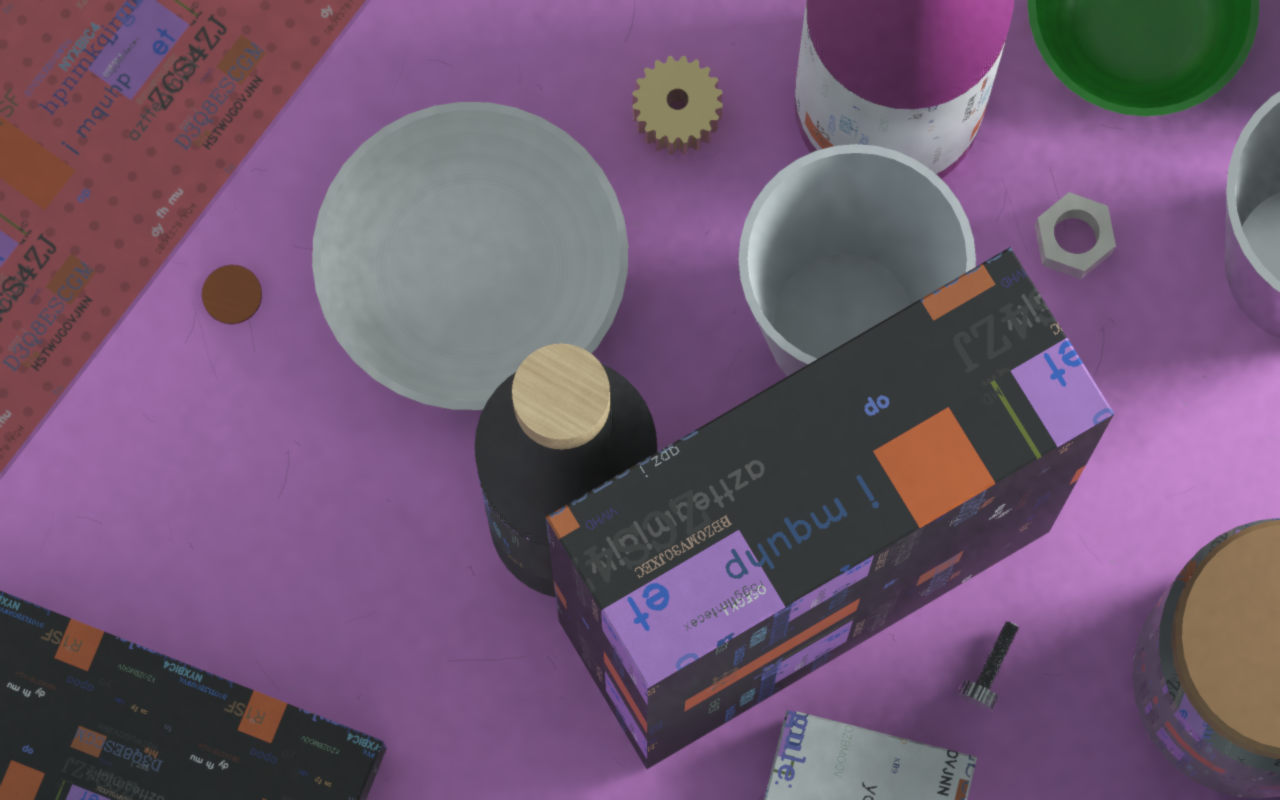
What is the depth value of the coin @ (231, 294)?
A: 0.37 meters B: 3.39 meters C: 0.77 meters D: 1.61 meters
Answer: D
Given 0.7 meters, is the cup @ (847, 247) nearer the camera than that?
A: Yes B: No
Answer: B
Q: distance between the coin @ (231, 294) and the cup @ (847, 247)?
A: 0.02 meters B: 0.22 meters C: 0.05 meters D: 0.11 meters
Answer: B
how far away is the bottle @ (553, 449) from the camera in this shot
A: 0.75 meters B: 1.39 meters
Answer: B
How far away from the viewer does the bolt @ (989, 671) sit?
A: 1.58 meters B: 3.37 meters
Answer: A
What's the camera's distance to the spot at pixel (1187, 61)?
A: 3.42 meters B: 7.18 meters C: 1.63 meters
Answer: C
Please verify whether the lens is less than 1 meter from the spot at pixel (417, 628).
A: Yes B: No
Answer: B
